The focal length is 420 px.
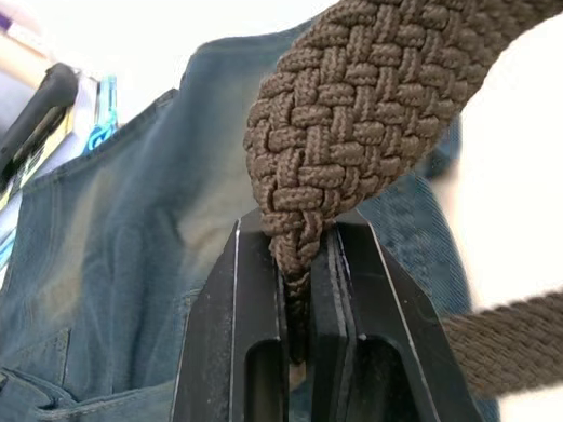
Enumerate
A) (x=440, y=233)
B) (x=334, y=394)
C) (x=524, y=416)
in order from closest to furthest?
(x=334, y=394) < (x=524, y=416) < (x=440, y=233)

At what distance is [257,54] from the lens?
1.060 feet

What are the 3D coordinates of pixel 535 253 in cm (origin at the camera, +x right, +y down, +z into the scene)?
(8.8, 1.5, 14.6)

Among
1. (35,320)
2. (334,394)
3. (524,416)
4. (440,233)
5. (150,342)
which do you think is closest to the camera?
(334,394)

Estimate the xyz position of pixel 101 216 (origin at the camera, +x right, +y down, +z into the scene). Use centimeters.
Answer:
(-16.3, 0.5, 37.7)

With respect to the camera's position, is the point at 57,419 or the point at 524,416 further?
the point at 57,419

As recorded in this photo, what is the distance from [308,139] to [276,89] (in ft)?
0.035

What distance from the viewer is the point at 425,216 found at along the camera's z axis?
0.585ft

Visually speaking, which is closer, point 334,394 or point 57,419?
point 334,394

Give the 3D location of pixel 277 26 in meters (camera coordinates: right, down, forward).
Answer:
(-0.004, -0.155, 0.351)

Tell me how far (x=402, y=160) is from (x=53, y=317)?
1.187 feet

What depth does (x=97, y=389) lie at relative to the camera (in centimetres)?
26.8

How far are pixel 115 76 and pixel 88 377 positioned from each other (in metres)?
0.450

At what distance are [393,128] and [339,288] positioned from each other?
0.028 metres

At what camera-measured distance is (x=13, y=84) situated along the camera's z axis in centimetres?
67.7

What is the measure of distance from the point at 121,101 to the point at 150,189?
0.284 meters

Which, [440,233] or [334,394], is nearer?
[334,394]

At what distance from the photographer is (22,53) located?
0.689 metres

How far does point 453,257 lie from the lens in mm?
165

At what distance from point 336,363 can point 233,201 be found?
21.8 cm

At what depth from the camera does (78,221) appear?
407mm

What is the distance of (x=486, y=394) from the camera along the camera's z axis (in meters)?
0.128

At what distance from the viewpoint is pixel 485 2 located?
71mm
